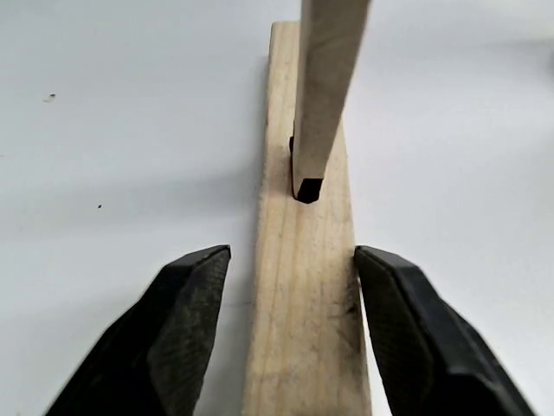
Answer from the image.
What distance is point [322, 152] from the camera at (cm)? The camera is 8.1 centimeters from point [322, 152].
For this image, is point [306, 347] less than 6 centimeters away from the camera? No
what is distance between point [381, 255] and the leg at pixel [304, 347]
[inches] Just about 1.5 inches.
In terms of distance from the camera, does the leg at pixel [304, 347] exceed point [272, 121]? No
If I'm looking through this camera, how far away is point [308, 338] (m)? Looks like 0.083 meters.
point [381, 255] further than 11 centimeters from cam No
